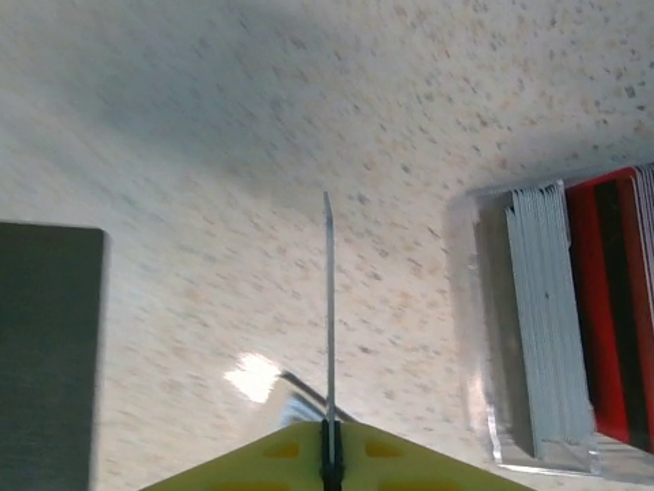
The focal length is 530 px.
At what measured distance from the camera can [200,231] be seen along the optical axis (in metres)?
0.31

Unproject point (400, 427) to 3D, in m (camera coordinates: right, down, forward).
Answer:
(0.035, 0.088, 0.254)

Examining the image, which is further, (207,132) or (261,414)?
(207,132)

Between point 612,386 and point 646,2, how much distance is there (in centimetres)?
15.6

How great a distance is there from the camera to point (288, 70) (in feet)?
0.94

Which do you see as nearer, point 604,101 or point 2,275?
point 2,275

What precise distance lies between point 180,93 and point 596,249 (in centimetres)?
24.3

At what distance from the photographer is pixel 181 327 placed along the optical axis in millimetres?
311

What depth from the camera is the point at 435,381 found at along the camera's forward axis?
248 millimetres

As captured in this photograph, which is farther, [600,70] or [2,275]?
[600,70]

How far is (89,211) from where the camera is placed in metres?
0.34

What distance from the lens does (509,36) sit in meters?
0.24

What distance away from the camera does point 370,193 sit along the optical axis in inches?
10.38

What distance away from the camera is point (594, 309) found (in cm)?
17.6

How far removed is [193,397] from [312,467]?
0.25 meters

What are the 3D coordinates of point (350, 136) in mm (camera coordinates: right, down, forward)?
(12, -55, 269)

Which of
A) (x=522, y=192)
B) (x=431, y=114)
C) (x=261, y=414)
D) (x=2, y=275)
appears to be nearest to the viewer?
(x=2, y=275)

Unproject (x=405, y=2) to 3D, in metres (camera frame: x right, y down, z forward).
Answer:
(0.038, -0.118, 0.258)

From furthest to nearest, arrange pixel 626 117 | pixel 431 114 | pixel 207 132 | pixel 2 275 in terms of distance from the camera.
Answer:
pixel 207 132 → pixel 431 114 → pixel 626 117 → pixel 2 275

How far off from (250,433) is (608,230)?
0.21 metres

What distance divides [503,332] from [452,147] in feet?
0.32

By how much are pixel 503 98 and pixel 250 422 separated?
0.21 meters

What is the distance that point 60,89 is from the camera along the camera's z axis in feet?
1.18
